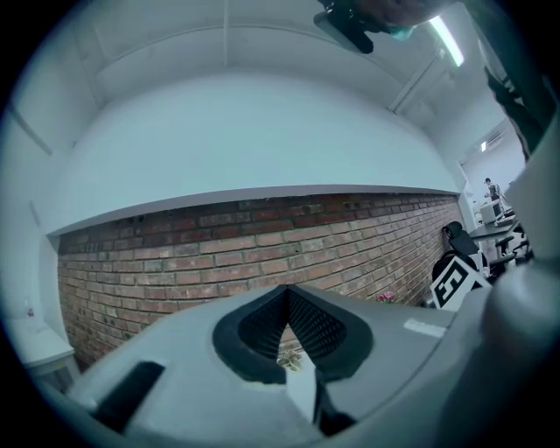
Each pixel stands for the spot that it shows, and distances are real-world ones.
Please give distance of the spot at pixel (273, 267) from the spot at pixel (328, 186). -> 416 millimeters
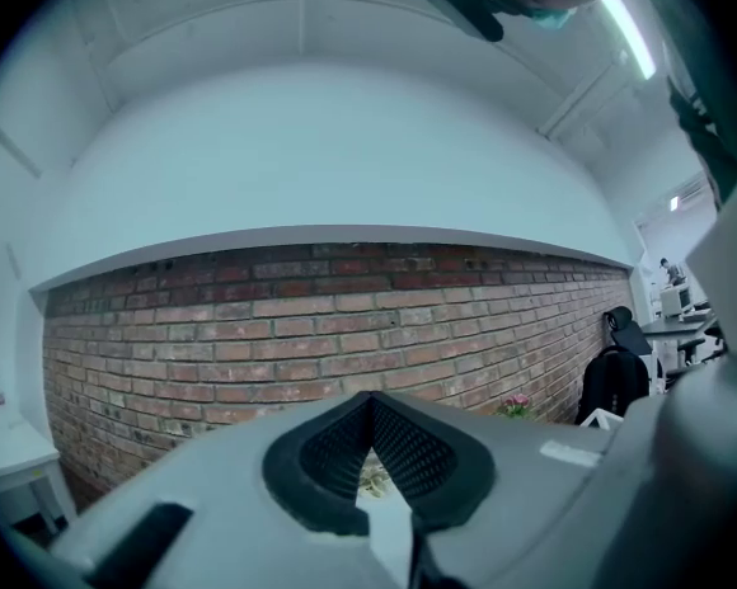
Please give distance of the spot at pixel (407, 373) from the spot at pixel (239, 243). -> 606 millimeters
